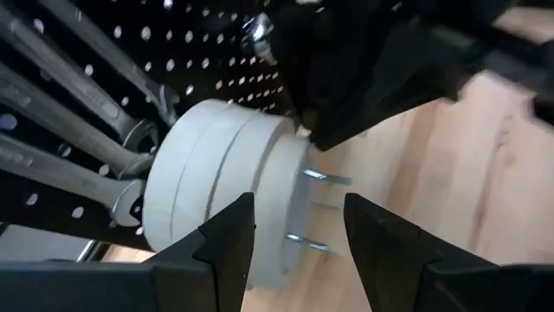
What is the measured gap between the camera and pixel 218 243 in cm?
6.6

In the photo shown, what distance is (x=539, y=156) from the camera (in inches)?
14.83

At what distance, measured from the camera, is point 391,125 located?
444 millimetres

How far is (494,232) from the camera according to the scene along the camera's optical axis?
350mm

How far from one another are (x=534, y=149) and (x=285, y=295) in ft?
1.297

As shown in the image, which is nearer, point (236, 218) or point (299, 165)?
point (236, 218)

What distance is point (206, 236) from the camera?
0.069m

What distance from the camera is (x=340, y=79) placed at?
6.19 inches

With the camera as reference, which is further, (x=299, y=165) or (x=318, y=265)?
(x=318, y=265)

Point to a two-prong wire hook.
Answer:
(317, 175)

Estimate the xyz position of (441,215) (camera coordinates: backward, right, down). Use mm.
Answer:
(-373, 218, 76)

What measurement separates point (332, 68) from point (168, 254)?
0.138m

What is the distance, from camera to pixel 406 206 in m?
0.387

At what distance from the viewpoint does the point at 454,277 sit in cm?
5.1

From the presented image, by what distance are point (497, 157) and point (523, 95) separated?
11.5cm

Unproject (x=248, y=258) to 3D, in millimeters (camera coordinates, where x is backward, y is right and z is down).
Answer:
(-90, -10, 32)

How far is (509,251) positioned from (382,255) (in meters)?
0.374

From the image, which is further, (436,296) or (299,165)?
(299,165)
